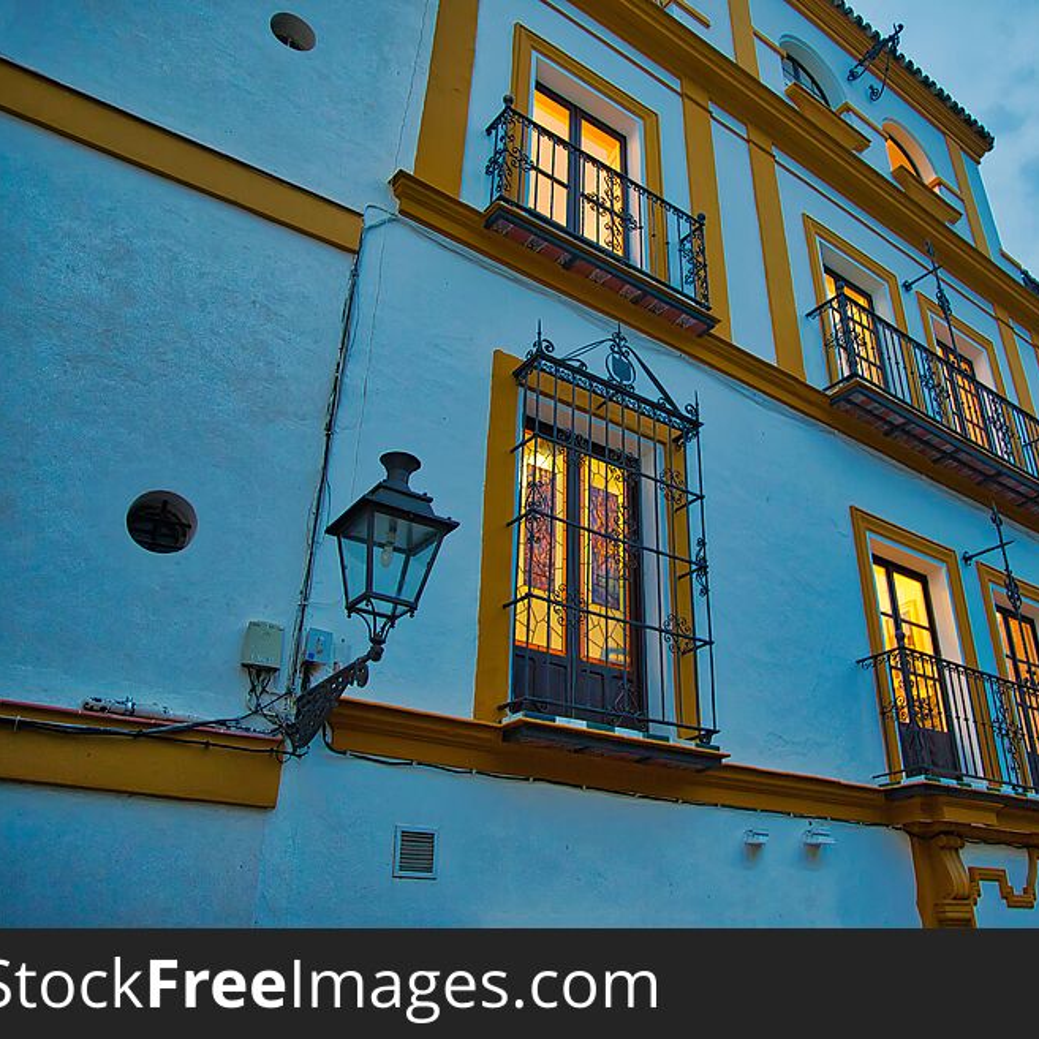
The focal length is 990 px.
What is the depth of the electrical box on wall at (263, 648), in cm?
465.6
